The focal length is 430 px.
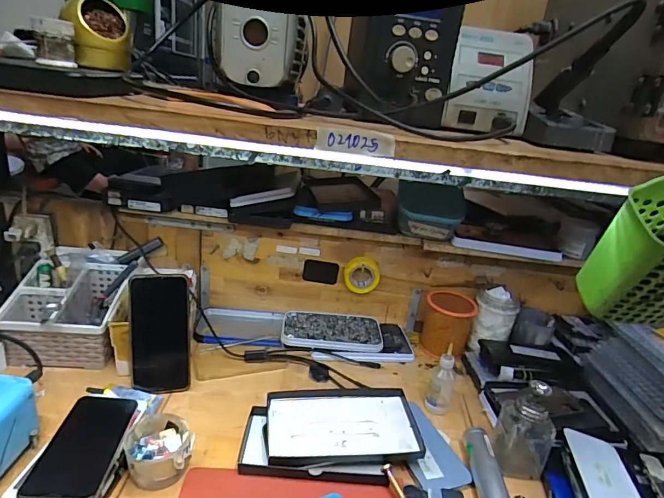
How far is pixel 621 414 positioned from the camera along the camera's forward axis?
644mm

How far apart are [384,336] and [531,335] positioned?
0.271 m

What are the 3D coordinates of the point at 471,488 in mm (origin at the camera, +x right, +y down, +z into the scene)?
(168, 290, 518)

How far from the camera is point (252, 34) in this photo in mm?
472

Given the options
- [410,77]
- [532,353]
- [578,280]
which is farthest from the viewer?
[532,353]

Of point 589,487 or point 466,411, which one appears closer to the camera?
point 589,487

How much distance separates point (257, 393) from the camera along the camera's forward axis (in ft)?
2.052

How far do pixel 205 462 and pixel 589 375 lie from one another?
61.2 centimetres

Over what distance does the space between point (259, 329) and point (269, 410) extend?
26.0 centimetres

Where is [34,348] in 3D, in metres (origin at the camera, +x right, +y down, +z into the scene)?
(-0.423, 0.141, 0.606)

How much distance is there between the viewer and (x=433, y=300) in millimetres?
802

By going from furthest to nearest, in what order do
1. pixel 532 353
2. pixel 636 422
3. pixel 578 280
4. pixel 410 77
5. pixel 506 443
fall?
pixel 532 353 > pixel 636 422 > pixel 506 443 > pixel 410 77 > pixel 578 280

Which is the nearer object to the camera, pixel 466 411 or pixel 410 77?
pixel 410 77

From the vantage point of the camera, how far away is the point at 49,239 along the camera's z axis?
2.459ft

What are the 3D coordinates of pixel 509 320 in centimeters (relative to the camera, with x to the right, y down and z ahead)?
(31.7, 12.8, 76.4)

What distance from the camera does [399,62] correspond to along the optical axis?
1.586 feet

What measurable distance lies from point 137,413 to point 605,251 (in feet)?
1.795

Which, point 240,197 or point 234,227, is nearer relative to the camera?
point 240,197

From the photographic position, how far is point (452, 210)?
2.300 feet

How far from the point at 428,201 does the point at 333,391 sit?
0.344 metres

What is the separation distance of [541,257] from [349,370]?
1.210 feet

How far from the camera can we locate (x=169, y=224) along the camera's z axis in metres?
0.763

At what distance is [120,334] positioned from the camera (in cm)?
60.4
